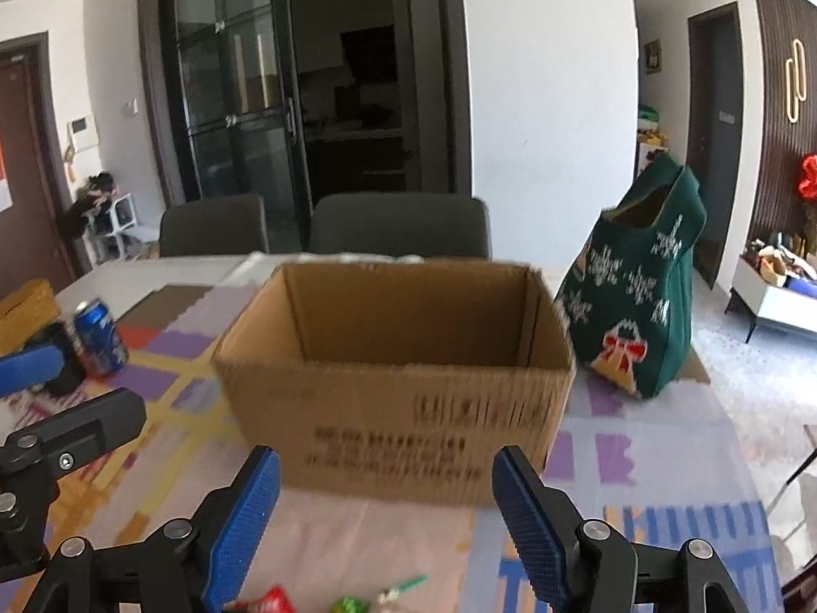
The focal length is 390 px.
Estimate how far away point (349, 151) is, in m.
3.20
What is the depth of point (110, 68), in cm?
130.8
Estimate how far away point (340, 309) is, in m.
0.37
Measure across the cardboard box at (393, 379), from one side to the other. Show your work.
Actual size ≈ 19.8 cm
Edges: (393, 263), (393, 498)
Size in the image = 498 - 263 = 235 px
